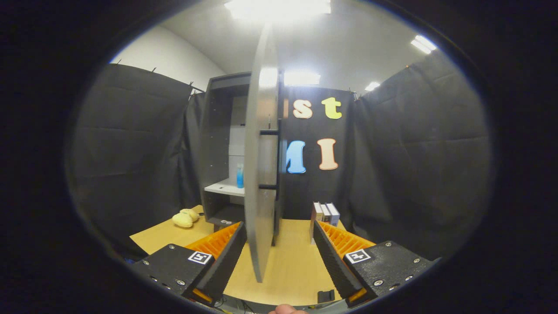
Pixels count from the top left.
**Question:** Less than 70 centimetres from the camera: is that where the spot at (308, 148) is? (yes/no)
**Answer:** No

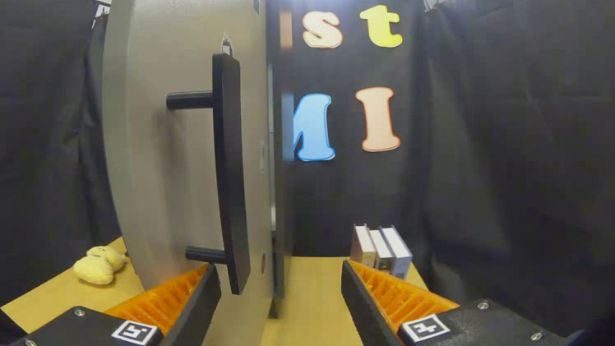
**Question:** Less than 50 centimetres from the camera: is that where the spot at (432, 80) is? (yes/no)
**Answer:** No

